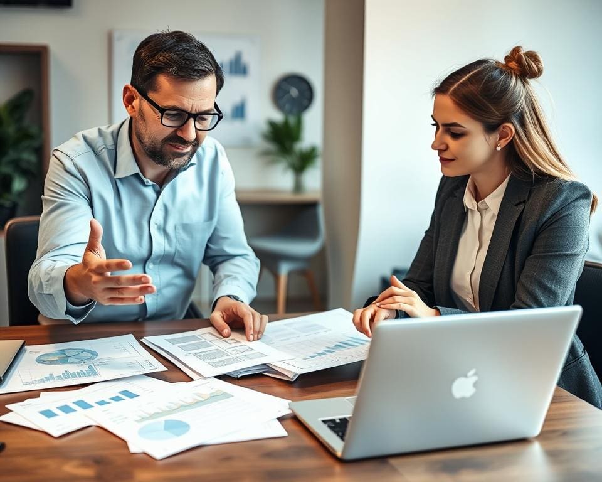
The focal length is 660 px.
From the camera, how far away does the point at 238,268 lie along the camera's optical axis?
6.33 ft

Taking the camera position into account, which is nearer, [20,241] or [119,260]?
[119,260]

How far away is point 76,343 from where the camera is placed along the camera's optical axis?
1.43 metres

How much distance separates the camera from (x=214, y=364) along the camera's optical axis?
1.29 metres

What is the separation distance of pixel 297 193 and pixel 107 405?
13.0ft

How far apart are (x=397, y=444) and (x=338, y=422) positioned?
0.13 m

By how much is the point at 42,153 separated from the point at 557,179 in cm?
399

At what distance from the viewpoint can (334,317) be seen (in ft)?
5.52

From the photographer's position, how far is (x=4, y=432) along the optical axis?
100cm

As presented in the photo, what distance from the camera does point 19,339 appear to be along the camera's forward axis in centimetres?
146

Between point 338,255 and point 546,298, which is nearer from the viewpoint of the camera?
point 546,298

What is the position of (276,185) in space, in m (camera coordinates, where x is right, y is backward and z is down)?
(-0.20, -5.26, -0.44)

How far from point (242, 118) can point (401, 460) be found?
14.4 feet

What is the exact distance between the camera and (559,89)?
2783 millimetres

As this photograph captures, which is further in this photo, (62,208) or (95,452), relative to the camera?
(62,208)

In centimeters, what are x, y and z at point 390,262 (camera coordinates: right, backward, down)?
(39, -289, 9)

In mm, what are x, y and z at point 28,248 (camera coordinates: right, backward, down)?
(-774, -1879, 20)

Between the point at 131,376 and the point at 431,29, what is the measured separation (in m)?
2.04

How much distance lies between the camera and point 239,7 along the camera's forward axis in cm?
502

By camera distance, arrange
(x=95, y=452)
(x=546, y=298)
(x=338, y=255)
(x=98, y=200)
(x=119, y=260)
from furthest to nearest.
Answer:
(x=338, y=255) > (x=98, y=200) > (x=546, y=298) > (x=119, y=260) > (x=95, y=452)

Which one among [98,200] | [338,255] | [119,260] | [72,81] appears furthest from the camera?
[72,81]

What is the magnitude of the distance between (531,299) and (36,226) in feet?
4.46

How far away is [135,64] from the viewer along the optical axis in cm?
177
